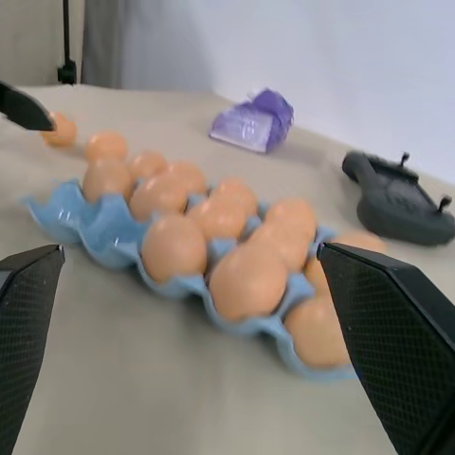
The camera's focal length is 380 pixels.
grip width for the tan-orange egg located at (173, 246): 0.039 metres
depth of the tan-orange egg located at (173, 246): 0.220 metres
